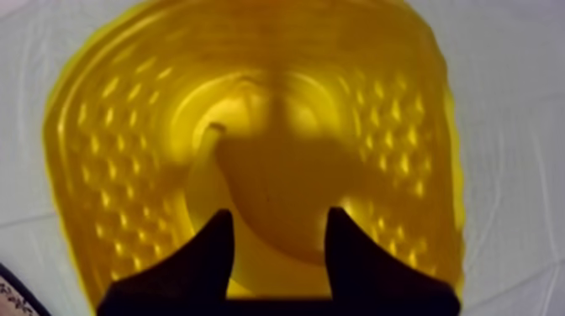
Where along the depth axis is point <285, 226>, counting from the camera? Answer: about 9.2 in
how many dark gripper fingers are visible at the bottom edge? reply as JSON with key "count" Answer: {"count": 2}
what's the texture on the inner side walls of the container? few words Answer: rows of small shiny bumps or dimples
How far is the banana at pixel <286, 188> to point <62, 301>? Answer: about 9.4 in
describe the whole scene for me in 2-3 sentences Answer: The camera looks down into a yellow plastic basket sitting on a pale surface, with a yellow banana lying inside. Two dark gripper fingers reach in from the bottom of the frame, and a shadow falls across the inside of the basket. The image is somewhat blurry.
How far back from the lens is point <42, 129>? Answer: about 8.4 in
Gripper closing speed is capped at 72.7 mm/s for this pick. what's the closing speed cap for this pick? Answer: 72.7 mm/s
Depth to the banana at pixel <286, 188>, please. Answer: about 9.1 in
